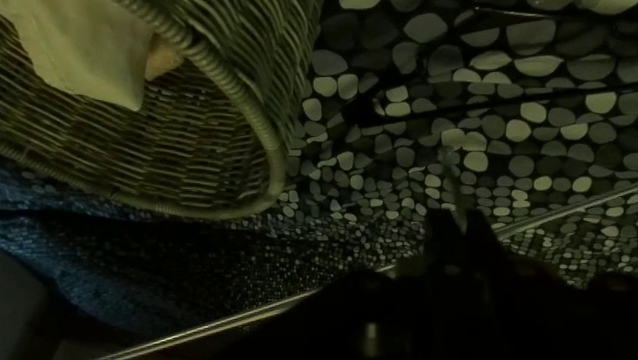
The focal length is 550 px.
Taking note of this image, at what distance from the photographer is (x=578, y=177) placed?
628mm

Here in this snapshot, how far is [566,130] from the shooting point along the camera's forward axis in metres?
0.574

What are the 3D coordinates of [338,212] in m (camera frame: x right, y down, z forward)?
(0.031, 0.050, 0.849)

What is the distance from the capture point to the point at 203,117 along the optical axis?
44.3 centimetres

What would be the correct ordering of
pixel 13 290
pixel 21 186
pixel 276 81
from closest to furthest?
pixel 276 81
pixel 21 186
pixel 13 290

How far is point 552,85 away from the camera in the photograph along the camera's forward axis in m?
0.523

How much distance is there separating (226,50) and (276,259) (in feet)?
2.647

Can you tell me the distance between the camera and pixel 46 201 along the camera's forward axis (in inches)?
42.82

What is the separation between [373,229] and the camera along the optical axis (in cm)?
86.0

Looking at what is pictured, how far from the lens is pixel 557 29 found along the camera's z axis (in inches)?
18.23

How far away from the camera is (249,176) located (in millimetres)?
382

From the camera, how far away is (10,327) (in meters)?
1.515

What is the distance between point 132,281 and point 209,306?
16.6 cm

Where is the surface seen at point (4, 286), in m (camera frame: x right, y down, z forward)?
(-0.810, 0.274, 1.478)

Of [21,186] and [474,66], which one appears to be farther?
[21,186]

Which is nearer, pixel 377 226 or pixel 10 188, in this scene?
pixel 377 226

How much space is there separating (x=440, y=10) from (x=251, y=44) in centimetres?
29.1

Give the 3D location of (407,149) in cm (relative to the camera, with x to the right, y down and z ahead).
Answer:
(10.9, -3.7, 67.2)

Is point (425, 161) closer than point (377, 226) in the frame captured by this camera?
Yes

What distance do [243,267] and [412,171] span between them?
45.9 centimetres

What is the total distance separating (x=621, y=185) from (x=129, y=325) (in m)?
1.098

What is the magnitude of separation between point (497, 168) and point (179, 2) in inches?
20.18

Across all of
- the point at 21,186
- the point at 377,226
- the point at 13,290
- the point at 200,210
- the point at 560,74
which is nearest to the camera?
the point at 200,210
